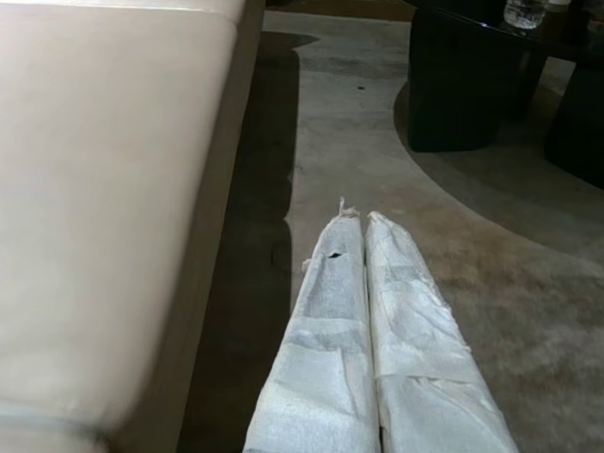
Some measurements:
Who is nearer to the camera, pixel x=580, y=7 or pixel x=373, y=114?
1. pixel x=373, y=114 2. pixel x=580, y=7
2
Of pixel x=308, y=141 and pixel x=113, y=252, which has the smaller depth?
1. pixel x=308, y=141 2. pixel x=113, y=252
2
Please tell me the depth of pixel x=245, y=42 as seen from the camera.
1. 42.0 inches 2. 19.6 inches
1
